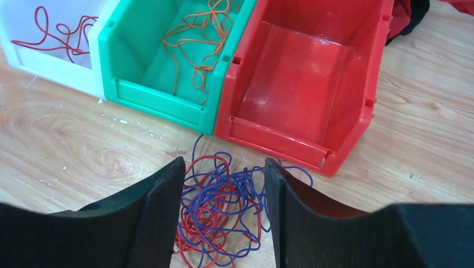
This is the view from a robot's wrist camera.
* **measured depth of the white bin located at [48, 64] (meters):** 0.25
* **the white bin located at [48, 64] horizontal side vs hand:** left
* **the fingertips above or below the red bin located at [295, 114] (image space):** below
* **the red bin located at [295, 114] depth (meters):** 0.27
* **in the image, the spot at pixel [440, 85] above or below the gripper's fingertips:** above
